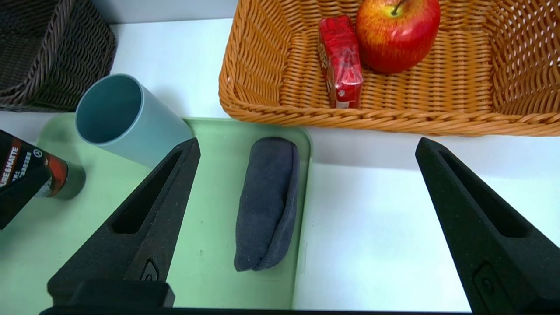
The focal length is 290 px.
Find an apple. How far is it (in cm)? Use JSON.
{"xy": [397, 23], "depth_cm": 25.7}
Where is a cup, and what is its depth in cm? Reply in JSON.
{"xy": [146, 139], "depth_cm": 26.4}
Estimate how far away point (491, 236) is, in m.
0.077
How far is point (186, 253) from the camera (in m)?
0.307
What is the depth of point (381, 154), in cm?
30.9
